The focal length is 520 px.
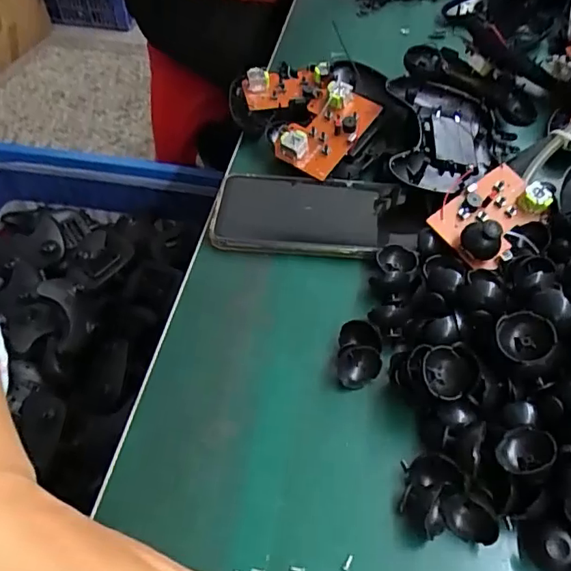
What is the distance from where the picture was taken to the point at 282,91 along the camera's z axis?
506 mm

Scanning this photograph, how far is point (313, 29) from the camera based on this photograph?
0.726 meters

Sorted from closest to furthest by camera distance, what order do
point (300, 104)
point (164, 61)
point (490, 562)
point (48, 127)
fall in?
point (490, 562), point (300, 104), point (164, 61), point (48, 127)

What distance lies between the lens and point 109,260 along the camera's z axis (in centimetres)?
93.7

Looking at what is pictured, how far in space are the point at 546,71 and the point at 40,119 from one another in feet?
6.365

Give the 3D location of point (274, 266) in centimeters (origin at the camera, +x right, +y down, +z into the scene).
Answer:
(-0.7, -1.4, 37.8)

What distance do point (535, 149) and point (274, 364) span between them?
28.1 centimetres

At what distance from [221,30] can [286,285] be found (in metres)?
0.776

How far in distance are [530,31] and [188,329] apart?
574 millimetres

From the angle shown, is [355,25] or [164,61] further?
[164,61]

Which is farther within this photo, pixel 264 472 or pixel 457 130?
pixel 457 130

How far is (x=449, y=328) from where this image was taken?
0.313m

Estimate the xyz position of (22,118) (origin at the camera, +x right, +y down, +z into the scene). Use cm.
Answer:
(-97.2, -62.1, 196.2)

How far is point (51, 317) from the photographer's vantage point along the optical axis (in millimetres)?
830

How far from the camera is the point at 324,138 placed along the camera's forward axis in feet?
1.426

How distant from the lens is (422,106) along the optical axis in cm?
43.7

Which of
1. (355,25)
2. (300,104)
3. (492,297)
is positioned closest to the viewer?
(492,297)

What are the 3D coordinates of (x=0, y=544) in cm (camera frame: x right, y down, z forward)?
(-8.8, 8.0, 16.7)

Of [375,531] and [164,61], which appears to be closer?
[375,531]

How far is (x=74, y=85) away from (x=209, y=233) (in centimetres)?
223.5

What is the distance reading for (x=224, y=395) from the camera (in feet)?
1.035

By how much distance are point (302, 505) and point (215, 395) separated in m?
0.082

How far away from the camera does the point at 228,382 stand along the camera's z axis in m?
0.321
